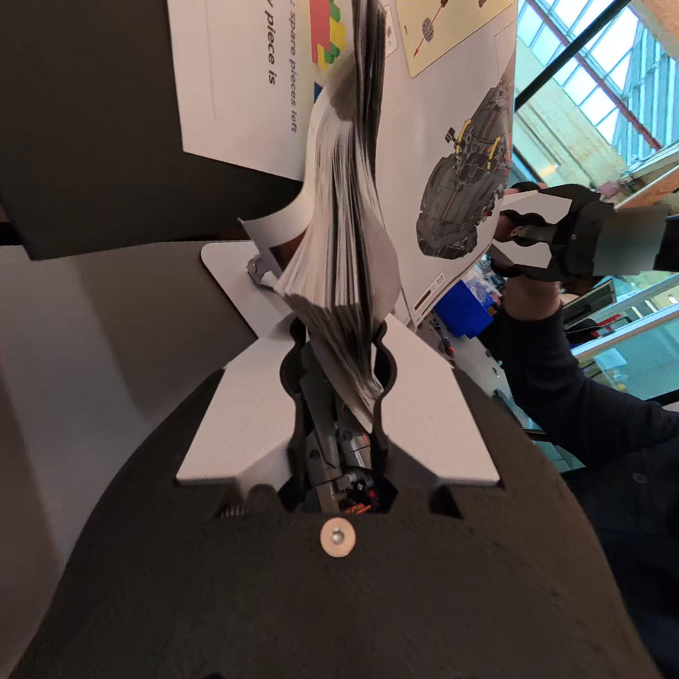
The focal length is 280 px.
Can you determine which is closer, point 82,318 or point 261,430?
point 261,430

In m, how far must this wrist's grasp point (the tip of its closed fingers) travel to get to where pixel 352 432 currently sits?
0.117

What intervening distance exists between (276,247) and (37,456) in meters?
0.178

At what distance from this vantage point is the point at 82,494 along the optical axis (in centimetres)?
15.8

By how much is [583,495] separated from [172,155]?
61.6 cm

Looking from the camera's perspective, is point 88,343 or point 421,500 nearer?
point 421,500

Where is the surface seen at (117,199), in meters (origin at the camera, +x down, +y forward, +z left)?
(-0.045, 0.091, 0.071)

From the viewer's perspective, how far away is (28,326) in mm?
182

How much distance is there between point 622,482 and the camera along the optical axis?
1.341 ft

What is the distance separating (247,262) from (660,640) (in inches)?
23.68

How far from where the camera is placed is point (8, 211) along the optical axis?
7.5 cm

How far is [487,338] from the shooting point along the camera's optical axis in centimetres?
114.2

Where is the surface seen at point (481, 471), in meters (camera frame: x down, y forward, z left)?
(0.029, 0.063, -0.031)

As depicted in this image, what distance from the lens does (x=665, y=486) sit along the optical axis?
375 mm

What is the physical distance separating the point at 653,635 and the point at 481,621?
1.578 feet

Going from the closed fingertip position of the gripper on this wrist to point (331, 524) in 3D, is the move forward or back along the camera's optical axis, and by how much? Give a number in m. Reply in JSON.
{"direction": "back", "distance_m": 0.100}

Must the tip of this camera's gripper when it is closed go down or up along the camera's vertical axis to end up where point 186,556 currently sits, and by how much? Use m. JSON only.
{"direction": "down", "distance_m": 0.051}

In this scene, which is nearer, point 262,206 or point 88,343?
point 262,206

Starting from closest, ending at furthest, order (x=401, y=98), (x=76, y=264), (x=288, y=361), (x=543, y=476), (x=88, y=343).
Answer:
(x=543, y=476)
(x=288, y=361)
(x=401, y=98)
(x=88, y=343)
(x=76, y=264)

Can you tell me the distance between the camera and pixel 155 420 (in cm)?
20.1

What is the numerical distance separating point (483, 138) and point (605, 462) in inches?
20.65

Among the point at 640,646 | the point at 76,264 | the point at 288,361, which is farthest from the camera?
the point at 76,264

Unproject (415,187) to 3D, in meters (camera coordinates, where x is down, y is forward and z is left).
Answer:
(-0.103, 0.193, -0.051)

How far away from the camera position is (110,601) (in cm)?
4.2

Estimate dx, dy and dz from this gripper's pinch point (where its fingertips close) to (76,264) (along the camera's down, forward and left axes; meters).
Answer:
(-0.043, 0.069, 0.204)

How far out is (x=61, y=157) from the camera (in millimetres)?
79

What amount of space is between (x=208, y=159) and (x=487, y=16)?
22.4 cm
